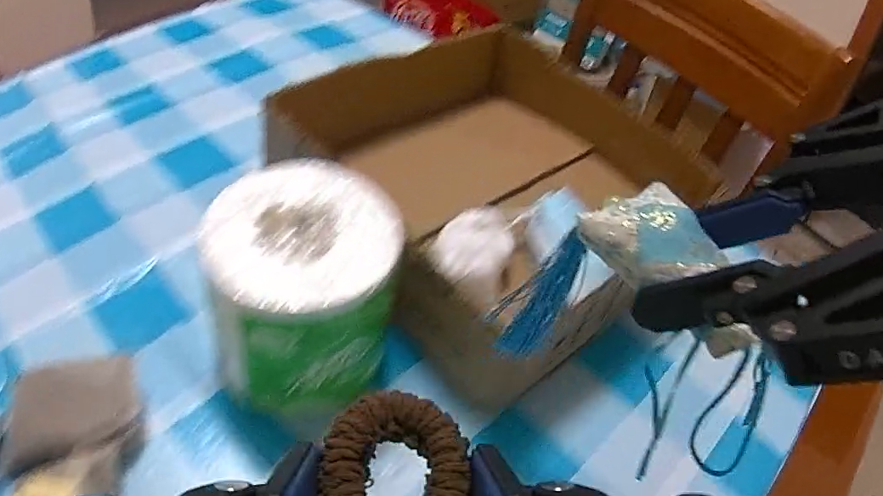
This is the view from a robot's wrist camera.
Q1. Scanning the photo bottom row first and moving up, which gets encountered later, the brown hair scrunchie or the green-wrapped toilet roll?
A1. The green-wrapped toilet roll

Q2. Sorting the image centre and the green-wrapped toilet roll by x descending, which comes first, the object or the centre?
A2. The centre

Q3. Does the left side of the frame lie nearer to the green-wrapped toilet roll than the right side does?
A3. Yes

